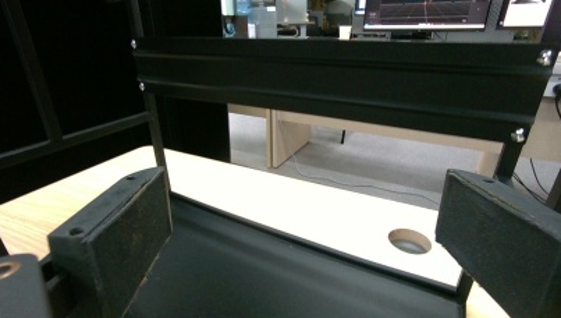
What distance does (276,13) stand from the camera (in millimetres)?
4803

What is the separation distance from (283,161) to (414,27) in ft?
3.394

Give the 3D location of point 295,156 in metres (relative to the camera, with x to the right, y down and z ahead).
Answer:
(0.101, -0.014, 2.012)

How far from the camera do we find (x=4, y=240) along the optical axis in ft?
1.105

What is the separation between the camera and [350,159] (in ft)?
6.319

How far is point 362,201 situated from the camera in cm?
39.2

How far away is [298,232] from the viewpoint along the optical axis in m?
0.340

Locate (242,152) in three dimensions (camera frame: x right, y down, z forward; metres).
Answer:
(-0.261, -0.044, 2.098)

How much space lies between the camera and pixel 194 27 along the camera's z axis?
1.417 meters

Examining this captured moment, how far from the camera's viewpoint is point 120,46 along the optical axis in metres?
1.200

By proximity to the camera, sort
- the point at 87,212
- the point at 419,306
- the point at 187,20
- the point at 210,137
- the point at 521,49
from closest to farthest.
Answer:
the point at 87,212
the point at 521,49
the point at 419,306
the point at 187,20
the point at 210,137

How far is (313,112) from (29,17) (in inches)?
45.21

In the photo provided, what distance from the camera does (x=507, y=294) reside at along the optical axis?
7.2cm

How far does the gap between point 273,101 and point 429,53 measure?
11.5 centimetres

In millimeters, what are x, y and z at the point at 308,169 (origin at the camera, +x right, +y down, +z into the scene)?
(168, 63, 1843)

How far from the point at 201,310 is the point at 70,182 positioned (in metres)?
0.346

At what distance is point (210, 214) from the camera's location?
35.3cm

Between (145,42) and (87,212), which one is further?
(145,42)

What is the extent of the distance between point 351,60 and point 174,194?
0.284m

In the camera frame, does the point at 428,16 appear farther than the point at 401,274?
Yes

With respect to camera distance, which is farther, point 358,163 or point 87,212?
point 358,163

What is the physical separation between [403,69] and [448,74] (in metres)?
0.026

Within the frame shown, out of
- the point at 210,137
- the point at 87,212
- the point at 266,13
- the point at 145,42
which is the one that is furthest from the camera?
the point at 266,13
